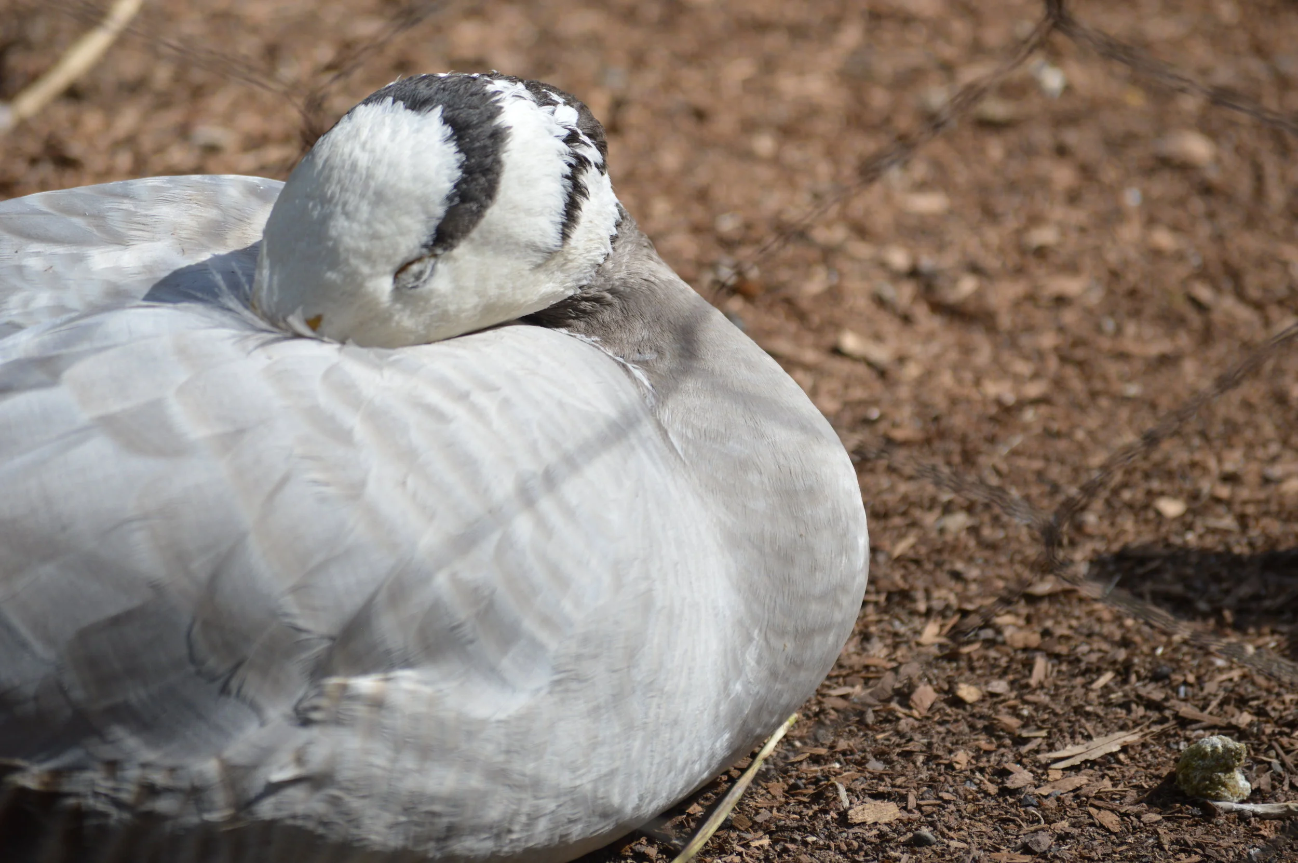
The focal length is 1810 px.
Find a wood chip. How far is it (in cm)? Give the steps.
Location: (1092, 749)
Opposite edges: (1039, 758), (1144, 733)
Apparent size = sqrt((1144 - 1039)**2 + (758 - 733)**2) = 108 px
Physical size ~ 2.4 cm
Distance from the camera = focal length * physical size / apparent size = 1810 * 2.4 / 108 = 40.2 cm
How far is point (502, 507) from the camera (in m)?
0.329
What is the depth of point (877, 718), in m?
0.415
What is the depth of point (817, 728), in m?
0.413
